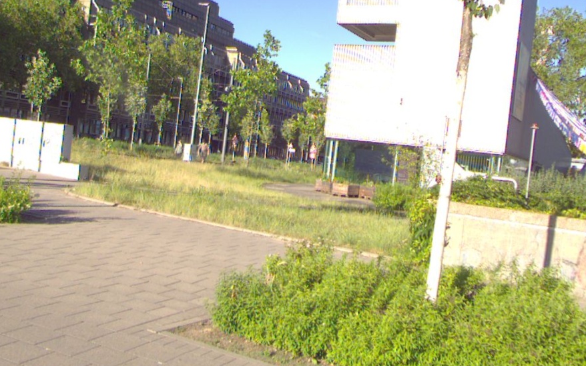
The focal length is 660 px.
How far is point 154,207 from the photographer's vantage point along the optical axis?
38.5 feet

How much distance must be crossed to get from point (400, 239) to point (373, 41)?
29995 millimetres

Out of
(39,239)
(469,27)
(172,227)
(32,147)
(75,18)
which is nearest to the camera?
(469,27)

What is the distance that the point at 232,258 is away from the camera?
802cm

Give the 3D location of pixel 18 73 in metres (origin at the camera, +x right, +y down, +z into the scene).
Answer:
(-30.18, -11.61, 70.51)

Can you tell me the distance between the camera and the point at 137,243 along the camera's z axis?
822 centimetres

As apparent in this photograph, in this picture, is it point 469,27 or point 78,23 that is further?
point 78,23

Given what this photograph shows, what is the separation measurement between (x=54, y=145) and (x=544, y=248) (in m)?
14.3

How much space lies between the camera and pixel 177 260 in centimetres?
747

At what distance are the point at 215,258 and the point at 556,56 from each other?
263 ft

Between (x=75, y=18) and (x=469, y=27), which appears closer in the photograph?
(x=469, y=27)

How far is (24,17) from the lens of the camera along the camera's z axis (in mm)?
67465

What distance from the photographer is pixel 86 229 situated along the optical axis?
885 centimetres

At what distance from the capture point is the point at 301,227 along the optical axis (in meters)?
10.9

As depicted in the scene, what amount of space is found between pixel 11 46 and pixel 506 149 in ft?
177

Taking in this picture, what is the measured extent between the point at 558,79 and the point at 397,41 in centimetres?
4659

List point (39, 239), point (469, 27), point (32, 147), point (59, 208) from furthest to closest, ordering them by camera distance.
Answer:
1. point (32, 147)
2. point (59, 208)
3. point (39, 239)
4. point (469, 27)

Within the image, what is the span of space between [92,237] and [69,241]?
1.61 ft

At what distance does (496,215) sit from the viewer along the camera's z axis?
8809 mm

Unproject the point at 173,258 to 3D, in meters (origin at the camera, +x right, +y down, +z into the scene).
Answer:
(-1.39, 0.84, 7.63)

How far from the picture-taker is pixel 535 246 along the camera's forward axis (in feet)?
28.2

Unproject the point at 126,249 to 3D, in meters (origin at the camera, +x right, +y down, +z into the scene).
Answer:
(-1.98, 0.75, 7.73)

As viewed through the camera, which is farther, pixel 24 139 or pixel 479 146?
pixel 479 146
